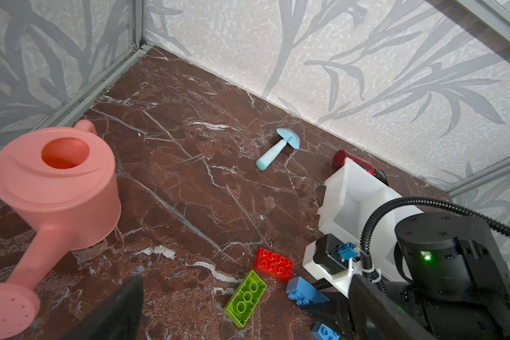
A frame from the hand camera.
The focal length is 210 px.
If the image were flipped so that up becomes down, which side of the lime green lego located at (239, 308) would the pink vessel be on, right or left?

left

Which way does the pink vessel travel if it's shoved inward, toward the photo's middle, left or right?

right

